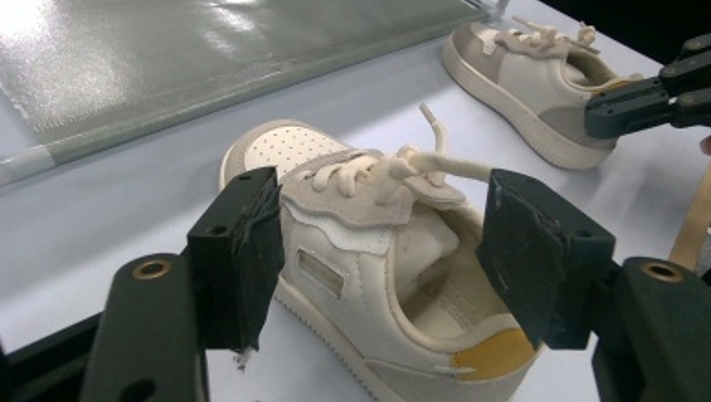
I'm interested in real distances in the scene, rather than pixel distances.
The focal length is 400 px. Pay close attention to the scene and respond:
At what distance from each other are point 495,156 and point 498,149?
1.1cm

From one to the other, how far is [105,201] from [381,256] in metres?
0.141

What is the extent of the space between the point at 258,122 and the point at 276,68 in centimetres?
5.7

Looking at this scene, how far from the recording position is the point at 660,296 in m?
0.064

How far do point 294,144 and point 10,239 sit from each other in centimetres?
12.6

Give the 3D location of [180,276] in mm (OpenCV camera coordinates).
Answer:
(-31, 13, 70)

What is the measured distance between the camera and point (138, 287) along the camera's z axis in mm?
68

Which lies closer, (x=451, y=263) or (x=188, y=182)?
(x=451, y=263)

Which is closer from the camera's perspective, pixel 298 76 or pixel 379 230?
pixel 379 230

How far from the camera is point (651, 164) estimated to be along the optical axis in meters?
0.325

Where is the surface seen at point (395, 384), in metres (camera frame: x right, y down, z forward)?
(0.014, 0.064, 0.138)

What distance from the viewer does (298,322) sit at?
17.2cm

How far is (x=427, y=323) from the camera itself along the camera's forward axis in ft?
0.589

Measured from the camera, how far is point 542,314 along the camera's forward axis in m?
0.082

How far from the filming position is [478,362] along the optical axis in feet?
0.386

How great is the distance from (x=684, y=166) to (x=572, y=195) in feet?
0.482

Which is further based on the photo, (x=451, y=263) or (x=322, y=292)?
(x=451, y=263)

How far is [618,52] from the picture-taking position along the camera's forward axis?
0.461 metres

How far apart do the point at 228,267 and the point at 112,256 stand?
0.416ft

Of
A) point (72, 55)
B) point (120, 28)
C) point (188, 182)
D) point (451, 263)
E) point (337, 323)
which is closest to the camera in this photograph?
point (337, 323)

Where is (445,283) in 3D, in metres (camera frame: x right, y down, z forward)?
(0.041, 0.038, 0.180)

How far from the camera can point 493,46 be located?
1.003ft

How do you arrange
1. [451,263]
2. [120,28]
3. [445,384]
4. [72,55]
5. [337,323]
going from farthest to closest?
[120,28] → [72,55] → [451,263] → [337,323] → [445,384]
